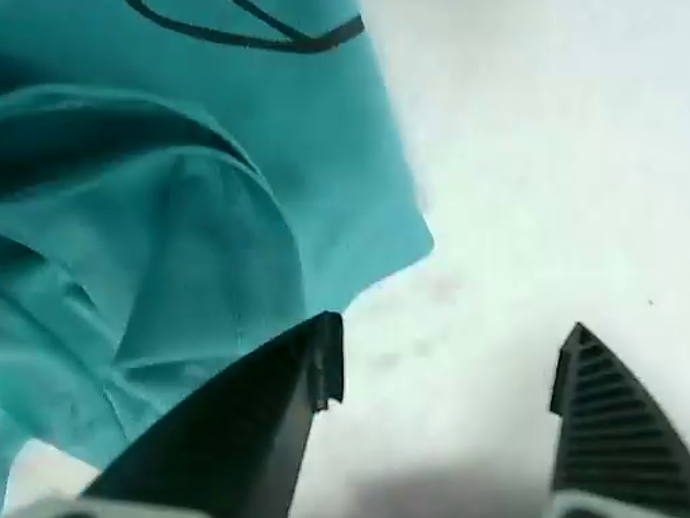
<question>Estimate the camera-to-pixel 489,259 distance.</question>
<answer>about 20.1 centimetres</answer>
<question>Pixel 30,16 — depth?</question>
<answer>about 16.0 centimetres</answer>
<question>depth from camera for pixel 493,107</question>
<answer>about 18.5 centimetres</answer>
